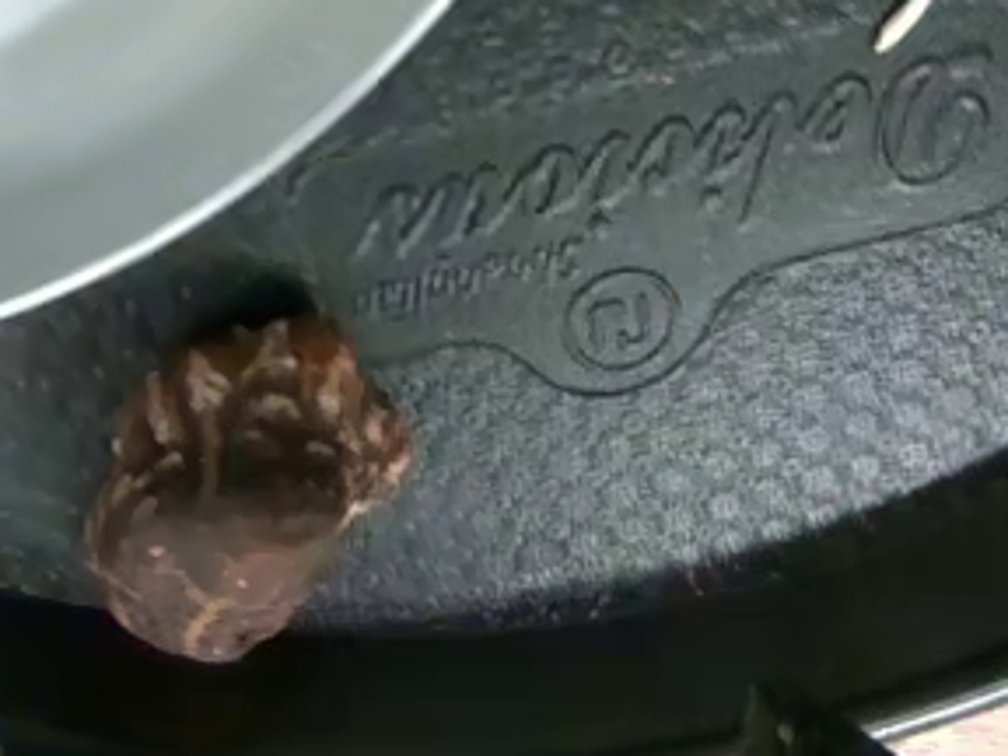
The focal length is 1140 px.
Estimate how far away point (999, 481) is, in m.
0.155
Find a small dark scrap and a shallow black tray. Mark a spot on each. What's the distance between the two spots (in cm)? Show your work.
Small dark scrap: pixel (264, 439), depth ≈ 12.7 cm
Shallow black tray: pixel (918, 351), depth ≈ 14.6 cm
Offset in the image plane ≈ 8.3 cm
Depth offset = 14.6 - 12.7 = 1.9 cm
Distance = √(offset in the image plane² + depth offset²) = √(8.3² + 1.9²) = 8.5 cm
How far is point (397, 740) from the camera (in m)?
0.150
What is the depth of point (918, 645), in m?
0.150
